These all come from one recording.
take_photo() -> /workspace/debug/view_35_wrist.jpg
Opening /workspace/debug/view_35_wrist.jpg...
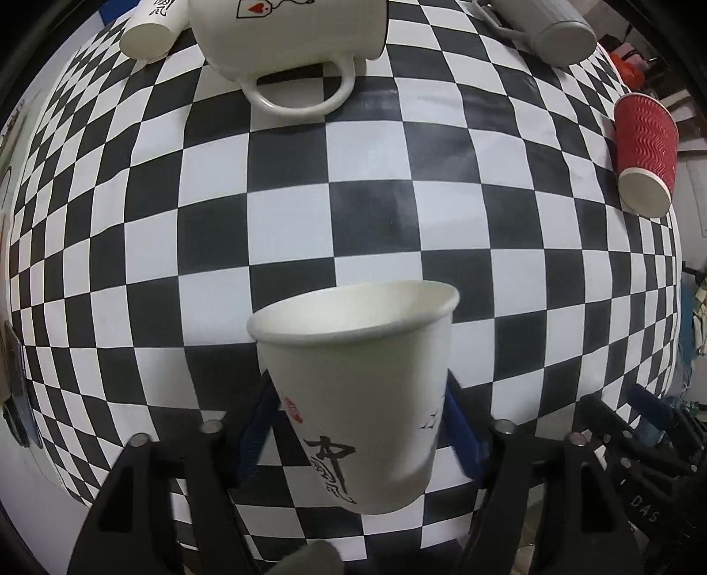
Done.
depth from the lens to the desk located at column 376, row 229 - 5.3 in.
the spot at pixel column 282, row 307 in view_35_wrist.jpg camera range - 5.0 in.
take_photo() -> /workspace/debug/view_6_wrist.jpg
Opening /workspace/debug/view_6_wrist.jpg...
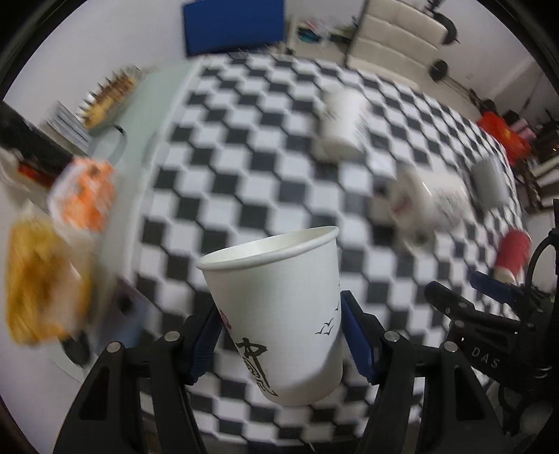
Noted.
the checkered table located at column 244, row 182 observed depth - 11.1 in.
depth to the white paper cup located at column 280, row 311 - 2.9 in.
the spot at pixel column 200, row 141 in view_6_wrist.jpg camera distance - 11.4 in.
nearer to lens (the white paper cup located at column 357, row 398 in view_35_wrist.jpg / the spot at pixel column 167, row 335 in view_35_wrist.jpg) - The white paper cup located at column 357, row 398 in view_35_wrist.jpg.
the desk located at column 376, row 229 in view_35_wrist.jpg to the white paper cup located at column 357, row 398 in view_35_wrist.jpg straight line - 3.6 in.
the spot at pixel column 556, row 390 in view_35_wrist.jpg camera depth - 5.8 in.
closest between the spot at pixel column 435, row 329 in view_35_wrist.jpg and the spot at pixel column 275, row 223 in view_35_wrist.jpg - The spot at pixel column 435, row 329 in view_35_wrist.jpg.
